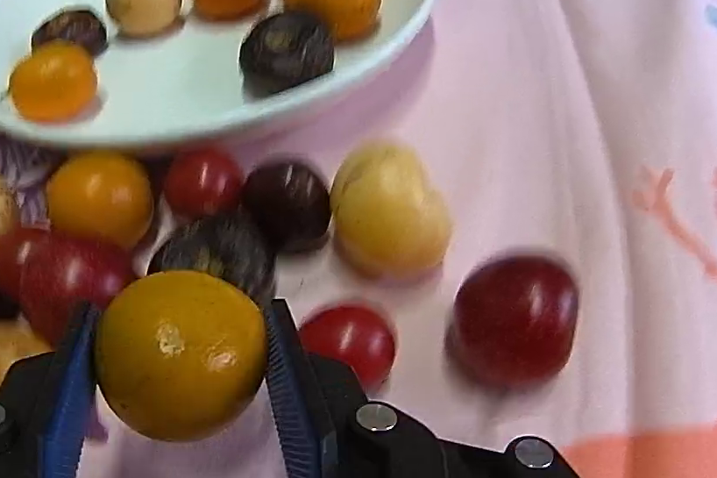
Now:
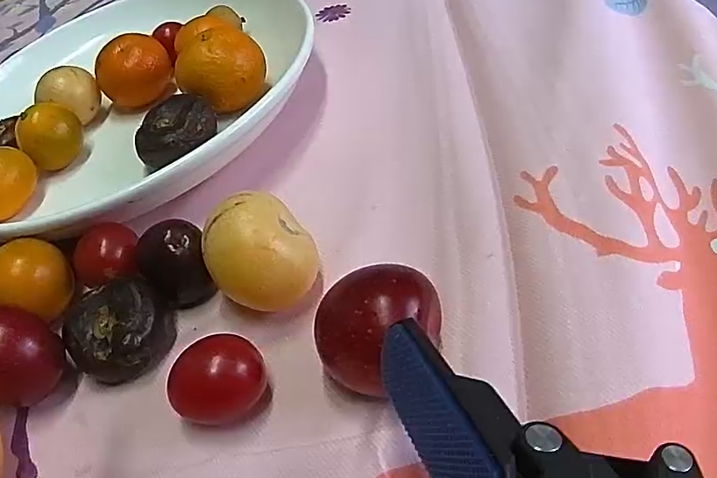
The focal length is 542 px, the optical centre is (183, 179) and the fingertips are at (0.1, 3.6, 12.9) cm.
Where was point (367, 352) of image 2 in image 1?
[519, 343]
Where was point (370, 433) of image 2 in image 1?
[488, 423]
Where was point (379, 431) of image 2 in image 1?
[500, 422]
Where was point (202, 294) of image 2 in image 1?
[311, 243]
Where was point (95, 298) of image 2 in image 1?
[193, 236]
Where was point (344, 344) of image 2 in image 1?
[494, 330]
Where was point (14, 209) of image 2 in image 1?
[72, 112]
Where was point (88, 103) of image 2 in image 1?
[169, 6]
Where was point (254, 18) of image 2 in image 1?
out of view
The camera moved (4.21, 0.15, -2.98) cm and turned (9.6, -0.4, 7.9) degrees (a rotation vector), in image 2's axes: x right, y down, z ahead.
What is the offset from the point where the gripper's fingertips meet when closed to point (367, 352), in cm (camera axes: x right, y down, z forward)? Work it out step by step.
Match in image 1: (519, 343)
Lens distortion: too large to triangulate
Estimated depth ≈ 13.7 cm
Right of the camera ≈ 5.0 cm
Down from the camera ≈ 4.7 cm
From the fingertips = (right, down, depth) − fingertips = (5.0, 4.7, 13.7) − (0.1, 3.6, 12.9) = (4.9, 1.1, 0.8) cm
Between the fingers? maybe
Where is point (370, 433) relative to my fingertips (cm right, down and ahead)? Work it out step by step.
Match in image 1: (488, 423)
Lens distortion: too large to triangulate
Estimated depth ≈ 13.9 cm
Right of the camera ≈ 5.5 cm
Down from the camera ≈ 7.4 cm
From the fingertips = (right, down, depth) − fingertips = (5.5, 7.4, 13.9) − (0.1, 3.6, 12.9) = (5.4, 3.8, 1.0) cm
Between the fingers? no
